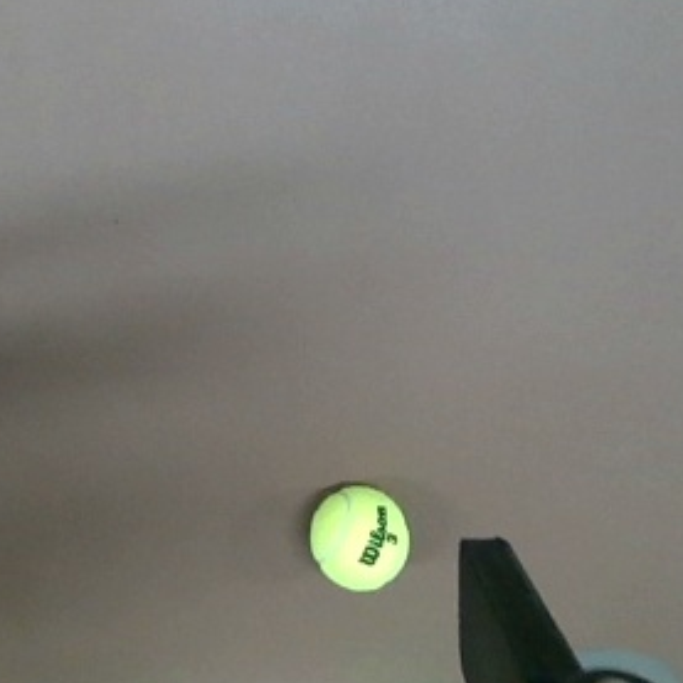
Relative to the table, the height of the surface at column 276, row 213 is 0.000 meters.
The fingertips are 0.490 meters off the table.
